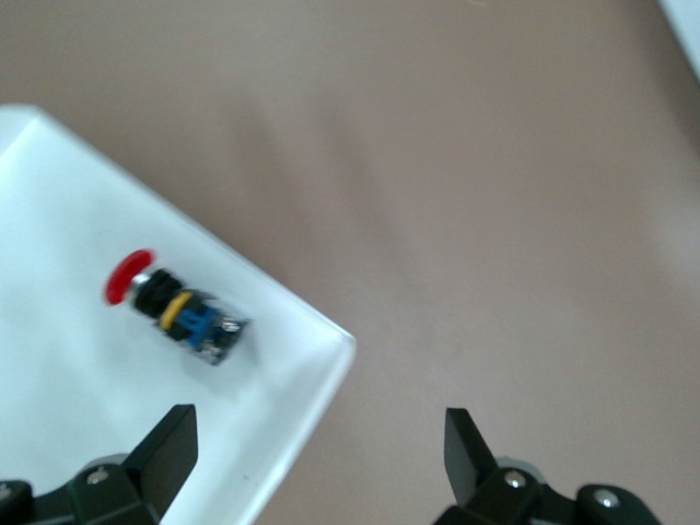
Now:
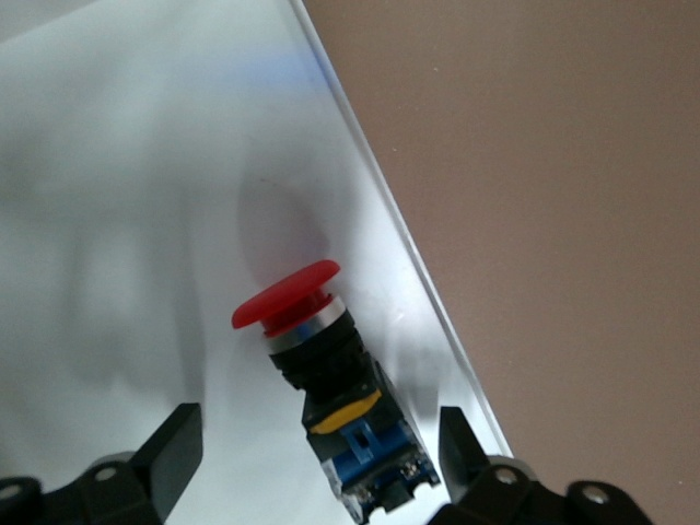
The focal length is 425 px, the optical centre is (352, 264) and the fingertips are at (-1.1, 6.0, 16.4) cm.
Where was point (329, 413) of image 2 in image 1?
[165, 314]
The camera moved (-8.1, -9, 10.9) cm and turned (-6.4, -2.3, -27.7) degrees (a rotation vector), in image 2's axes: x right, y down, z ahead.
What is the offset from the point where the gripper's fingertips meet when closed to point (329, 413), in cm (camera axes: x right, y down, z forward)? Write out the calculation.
In image 1: (165, 314)
Lens distortion: small
Without the rotation = (165, 314) rotated by (6.4, 2.3, 27.7) degrees = (193, 180)
Shift in y = 180 - 413 = -233 px
Pixels from centre = 180 - 264 = -84 px
Depth = (focal length · move down - pixels from centre · move ahead) / shift = (425 · (-9) - (-84) · 10.9) / (-233) = (-3825 - (-915.6)) / (-233) = -2909.4 / (-233) = 12.5 cm
Right of the camera = (x - centre x) · depth / focal length = (329 - 352) · 12.5 / 425 = -0.7 cm
Down from the camera = (y - centre y) · depth / focal length = (413 - 264) · 12.5 / 425 = 4.4 cm
Offset = (right, down, depth) - fingertips = (-0.7, 4.4, 12.5) - (-1.1, 6.0, 16.4) = (0.4, -1.6, -3.9) cm
Between the fingers? no
